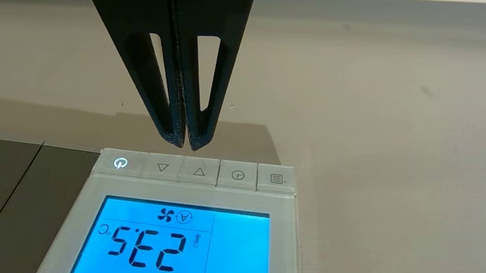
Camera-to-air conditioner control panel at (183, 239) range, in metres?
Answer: Somewhere near 0.123m.
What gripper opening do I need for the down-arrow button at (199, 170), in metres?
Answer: Approximately 0.016m.
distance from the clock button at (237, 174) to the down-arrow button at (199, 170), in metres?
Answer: About 0.016m, straight-line.
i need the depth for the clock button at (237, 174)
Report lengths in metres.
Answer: Its depth is about 0.144m.
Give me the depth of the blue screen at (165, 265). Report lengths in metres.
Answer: 0.116m or so.
